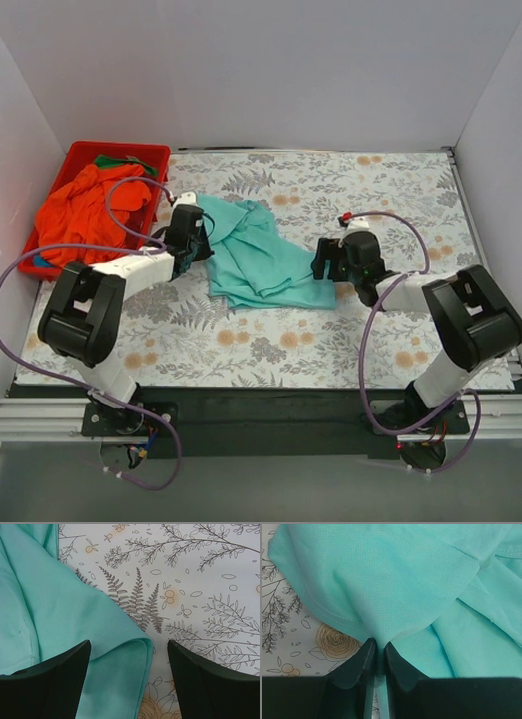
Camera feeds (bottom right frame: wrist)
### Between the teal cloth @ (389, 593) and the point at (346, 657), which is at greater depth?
the point at (346, 657)

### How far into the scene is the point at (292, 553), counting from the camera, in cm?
about 15.7 centimetres

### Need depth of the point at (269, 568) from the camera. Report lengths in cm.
about 16.1 centimetres

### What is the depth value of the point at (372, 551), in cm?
about 15.2 centimetres

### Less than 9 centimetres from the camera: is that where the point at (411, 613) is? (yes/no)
no

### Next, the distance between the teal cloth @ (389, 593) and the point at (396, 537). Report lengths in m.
about 0.048 metres

